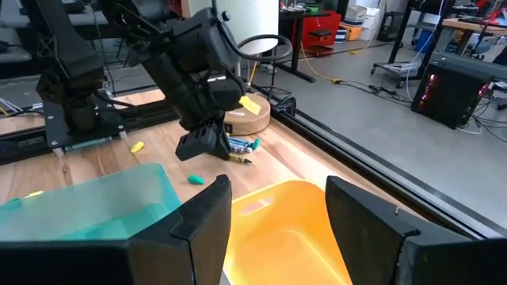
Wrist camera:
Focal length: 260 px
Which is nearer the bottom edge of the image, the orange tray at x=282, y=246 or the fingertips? The orange tray at x=282, y=246
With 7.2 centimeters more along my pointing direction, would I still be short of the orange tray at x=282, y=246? Yes
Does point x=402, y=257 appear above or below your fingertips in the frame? Below
